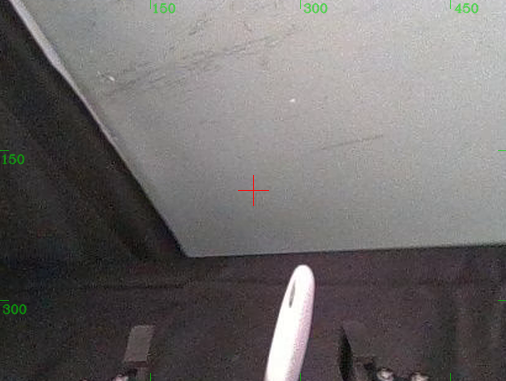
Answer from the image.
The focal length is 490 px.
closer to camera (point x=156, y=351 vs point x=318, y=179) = Point x=156, y=351
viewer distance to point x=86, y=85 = 36 inches
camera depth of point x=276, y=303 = 17 inches
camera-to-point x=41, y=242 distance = 37 inches
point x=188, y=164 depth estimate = 36 inches
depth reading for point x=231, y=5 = 27 inches
